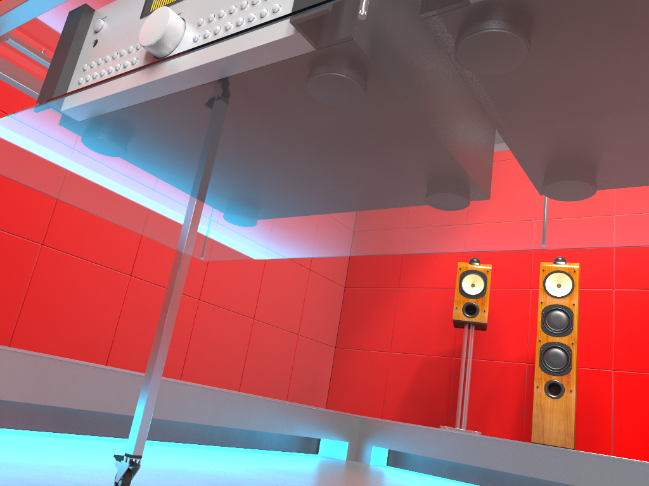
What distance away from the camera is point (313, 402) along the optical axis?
13.9 ft

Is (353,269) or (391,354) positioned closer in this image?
(391,354)

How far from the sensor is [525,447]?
2.74 metres

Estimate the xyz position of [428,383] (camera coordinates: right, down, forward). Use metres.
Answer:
(0.73, 0.99, 3.96)

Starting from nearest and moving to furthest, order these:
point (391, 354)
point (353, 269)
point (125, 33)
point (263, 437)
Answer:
point (125, 33)
point (263, 437)
point (391, 354)
point (353, 269)

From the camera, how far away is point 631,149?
50 cm

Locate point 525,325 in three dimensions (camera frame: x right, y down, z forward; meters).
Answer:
(1.33, 0.55, 3.72)

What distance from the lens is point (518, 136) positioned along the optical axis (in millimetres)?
514

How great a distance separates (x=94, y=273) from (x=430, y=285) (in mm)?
2398

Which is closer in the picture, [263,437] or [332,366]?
[263,437]

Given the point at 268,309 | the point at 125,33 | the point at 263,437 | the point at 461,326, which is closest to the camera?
the point at 125,33

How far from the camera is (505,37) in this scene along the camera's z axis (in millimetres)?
394

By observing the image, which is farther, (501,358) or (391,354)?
(391,354)

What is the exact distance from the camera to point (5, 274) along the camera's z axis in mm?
2463

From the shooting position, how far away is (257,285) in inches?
149

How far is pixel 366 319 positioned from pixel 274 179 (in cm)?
380

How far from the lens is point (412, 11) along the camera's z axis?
38 cm

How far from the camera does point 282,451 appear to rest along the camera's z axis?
3.01 meters

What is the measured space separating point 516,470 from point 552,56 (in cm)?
274

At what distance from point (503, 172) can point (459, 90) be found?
0.51ft

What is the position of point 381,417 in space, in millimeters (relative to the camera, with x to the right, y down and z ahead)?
(416, 1265, 4073)

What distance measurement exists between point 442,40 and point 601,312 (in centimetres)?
353

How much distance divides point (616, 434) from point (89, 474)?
118 inches
